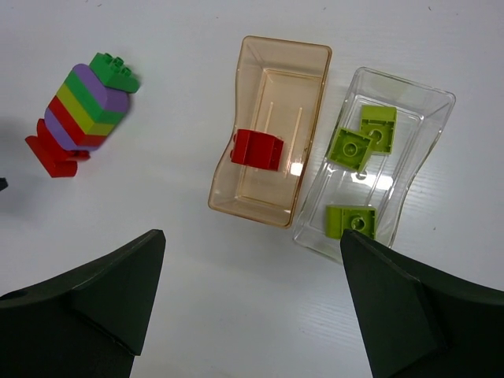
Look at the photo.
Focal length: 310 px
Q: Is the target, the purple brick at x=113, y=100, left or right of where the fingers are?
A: To center on the purple brick at x=113, y=100, the arm must translate left.
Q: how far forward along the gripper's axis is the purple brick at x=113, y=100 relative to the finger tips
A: In the pointing direction, the distance still to close between the jaws and the purple brick at x=113, y=100 is 0.223m.
